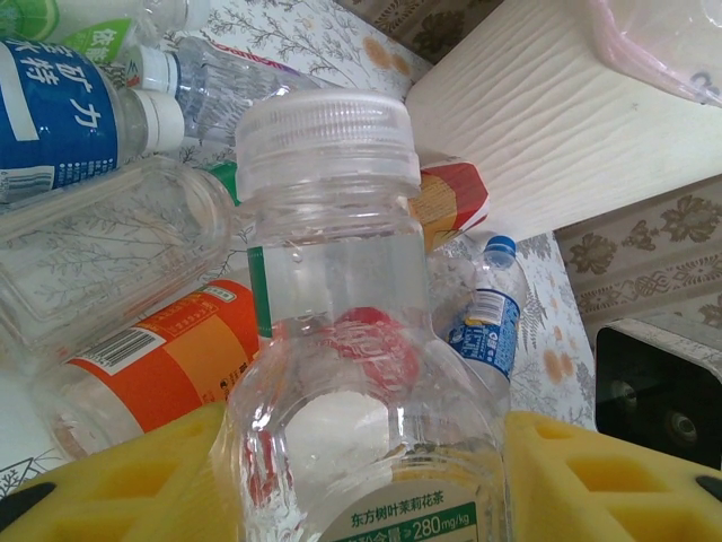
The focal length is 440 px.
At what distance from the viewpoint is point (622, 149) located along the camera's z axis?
0.345 metres

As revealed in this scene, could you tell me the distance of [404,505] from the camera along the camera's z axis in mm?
74

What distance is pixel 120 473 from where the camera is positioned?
7.0cm

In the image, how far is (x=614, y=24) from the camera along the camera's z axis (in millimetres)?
294

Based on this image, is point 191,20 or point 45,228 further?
point 191,20

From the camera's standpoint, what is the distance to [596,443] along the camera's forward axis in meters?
0.074

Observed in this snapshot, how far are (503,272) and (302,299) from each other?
34.8 centimetres

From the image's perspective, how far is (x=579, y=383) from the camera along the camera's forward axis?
552 mm

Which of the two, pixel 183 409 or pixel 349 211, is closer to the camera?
pixel 349 211

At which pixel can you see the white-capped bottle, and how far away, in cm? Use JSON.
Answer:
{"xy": [339, 282], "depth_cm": 8.4}

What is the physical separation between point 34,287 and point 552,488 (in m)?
0.222

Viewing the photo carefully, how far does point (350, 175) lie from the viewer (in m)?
0.086

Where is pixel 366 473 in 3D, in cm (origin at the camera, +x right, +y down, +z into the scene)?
(0.0, 3.4, 7.4)

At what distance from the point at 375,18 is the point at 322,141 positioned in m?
0.524

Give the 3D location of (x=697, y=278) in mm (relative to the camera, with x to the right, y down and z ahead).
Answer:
(452, 9, 590)

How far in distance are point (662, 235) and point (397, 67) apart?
0.448m

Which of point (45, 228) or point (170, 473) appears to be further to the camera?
point (45, 228)

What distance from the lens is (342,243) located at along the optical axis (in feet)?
0.277
